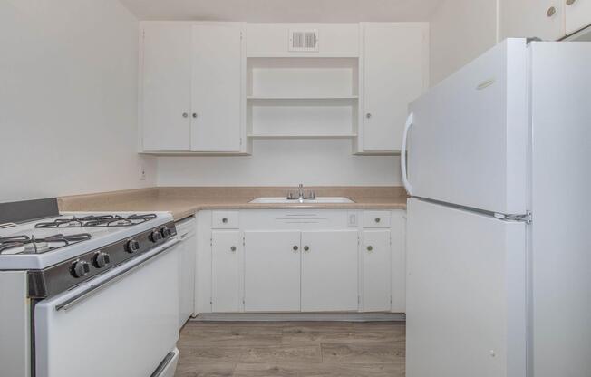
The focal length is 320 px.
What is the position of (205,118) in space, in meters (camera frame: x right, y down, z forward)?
(-0.70, -0.55, 2.47)

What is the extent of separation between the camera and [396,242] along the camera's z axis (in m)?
2.26

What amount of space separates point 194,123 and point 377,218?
1.56 meters

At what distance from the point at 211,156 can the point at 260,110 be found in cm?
59

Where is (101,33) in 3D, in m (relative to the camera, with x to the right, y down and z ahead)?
(-1.24, -0.99, 2.02)

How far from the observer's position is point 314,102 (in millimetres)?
2684

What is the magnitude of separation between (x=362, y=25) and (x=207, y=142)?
4.94 feet

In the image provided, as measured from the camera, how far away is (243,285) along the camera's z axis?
224 cm

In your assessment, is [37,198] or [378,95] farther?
[378,95]

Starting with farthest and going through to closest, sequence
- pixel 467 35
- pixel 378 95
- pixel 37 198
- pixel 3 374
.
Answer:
pixel 378 95 → pixel 467 35 → pixel 37 198 → pixel 3 374

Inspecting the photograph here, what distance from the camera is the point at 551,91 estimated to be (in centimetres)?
78

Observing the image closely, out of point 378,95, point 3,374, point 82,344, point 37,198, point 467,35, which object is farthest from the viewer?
point 378,95

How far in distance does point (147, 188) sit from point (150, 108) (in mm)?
648

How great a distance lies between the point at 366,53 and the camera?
2.46 meters

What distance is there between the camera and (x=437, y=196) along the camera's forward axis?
1.15 m

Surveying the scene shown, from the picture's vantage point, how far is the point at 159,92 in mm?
2469

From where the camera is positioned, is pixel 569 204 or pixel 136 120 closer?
pixel 569 204

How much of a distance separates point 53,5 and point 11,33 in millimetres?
363

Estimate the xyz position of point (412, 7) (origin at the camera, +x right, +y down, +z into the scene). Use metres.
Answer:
(0.85, -1.30, 2.29)

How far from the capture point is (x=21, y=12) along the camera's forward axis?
4.69 ft

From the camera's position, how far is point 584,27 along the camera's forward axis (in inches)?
40.0

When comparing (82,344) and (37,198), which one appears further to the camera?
(37,198)

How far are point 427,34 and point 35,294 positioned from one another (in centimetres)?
277
